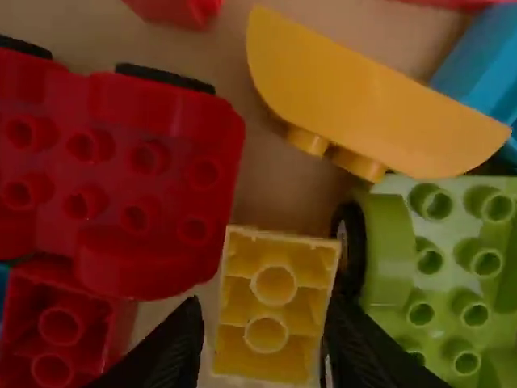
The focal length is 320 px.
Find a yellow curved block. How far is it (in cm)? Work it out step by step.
Location: (363, 98)
Opposite edges: (247, 60), (470, 169)
Apparent span = sqrt((470 - 247)^2 + (169 - 60)^2) = 248 px
Real span: about 5.9 cm
Depth = focal length * real span / apparent span = 320 * 5.9 / 248 = 7.6 cm
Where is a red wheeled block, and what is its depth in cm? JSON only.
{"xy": [153, 128], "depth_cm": 7.7}
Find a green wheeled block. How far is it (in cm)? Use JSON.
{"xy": [451, 267], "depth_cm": 9.0}
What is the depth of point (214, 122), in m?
0.081
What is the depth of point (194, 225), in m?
0.088
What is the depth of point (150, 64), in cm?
10.1
